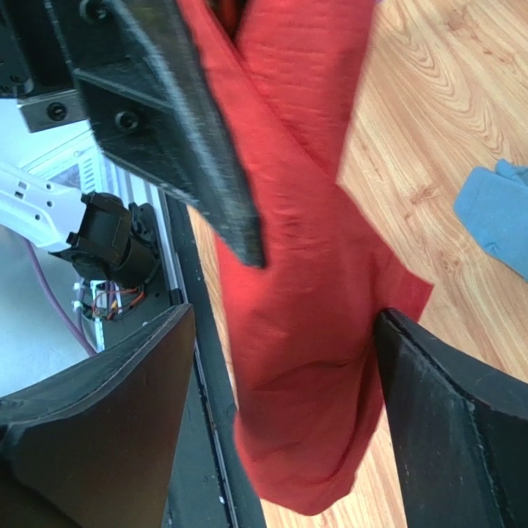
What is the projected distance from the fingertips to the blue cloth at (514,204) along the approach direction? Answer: 25.5cm
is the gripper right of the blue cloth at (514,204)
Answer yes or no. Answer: no
